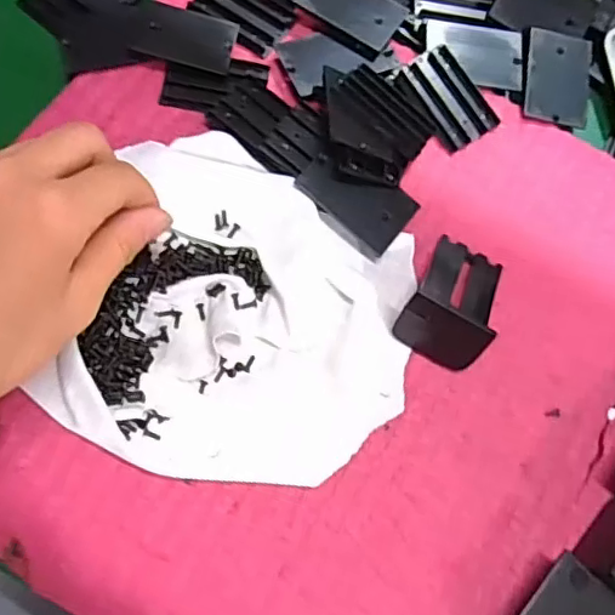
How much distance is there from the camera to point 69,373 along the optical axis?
0.969 ft

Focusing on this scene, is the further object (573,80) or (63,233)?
(573,80)

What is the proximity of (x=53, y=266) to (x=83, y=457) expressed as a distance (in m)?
0.101

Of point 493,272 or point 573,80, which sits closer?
point 493,272

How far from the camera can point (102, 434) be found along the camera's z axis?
0.294m

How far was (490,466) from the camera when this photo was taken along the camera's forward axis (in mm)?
324

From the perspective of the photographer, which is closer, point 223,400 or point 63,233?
point 63,233

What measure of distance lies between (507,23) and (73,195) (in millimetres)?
277

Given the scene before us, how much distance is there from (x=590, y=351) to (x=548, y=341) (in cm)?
2.0

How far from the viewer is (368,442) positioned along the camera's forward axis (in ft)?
1.040

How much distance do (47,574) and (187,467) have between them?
0.228 feet

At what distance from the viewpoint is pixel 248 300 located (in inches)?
12.74

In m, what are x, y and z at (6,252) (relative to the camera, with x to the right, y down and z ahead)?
(-0.100, -0.018, 0.219)

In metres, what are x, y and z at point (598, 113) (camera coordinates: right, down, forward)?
(0.164, -0.110, 0.392)

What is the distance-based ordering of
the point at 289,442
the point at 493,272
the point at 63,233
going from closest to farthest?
the point at 63,233
the point at 289,442
the point at 493,272

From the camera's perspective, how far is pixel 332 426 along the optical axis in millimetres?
316

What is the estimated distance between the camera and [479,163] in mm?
365

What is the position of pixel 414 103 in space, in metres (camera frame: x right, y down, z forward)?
(0.057, -0.109, 0.359)

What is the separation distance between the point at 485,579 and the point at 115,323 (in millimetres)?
194

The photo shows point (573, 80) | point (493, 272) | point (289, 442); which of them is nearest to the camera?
point (289, 442)

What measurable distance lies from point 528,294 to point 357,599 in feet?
0.529

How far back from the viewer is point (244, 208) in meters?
0.333

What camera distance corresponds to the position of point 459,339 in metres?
0.317
